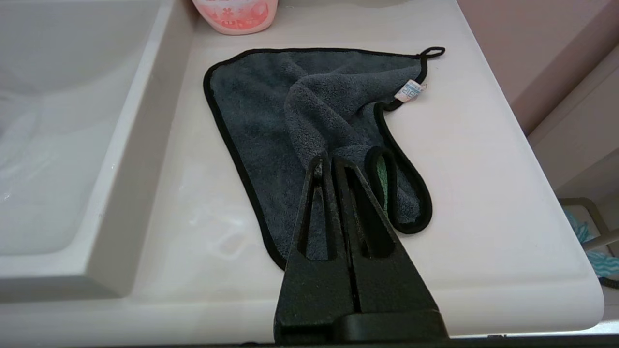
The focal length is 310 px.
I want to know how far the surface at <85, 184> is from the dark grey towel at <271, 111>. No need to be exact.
212 mm
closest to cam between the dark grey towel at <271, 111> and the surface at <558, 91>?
The dark grey towel at <271, 111>
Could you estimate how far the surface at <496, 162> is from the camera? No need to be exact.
297 mm
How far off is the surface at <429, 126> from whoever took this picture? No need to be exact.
319 mm
